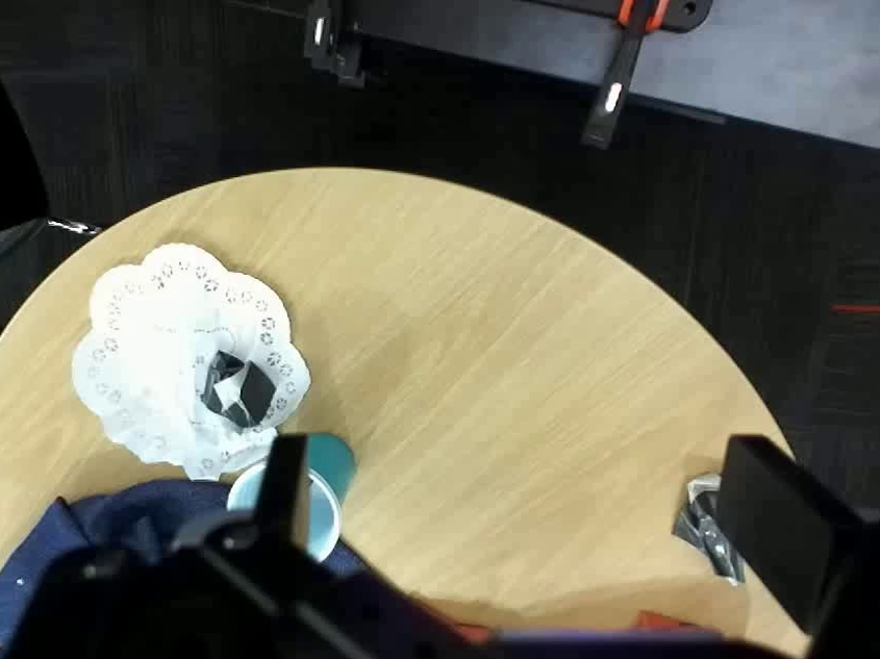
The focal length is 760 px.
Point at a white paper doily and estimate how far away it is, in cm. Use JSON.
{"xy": [179, 310], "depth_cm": 70.5}
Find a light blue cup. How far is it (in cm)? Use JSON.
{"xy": [332, 466], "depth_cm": 68.9}
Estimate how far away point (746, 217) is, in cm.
132.2
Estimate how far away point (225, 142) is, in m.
1.436
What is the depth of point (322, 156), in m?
1.413
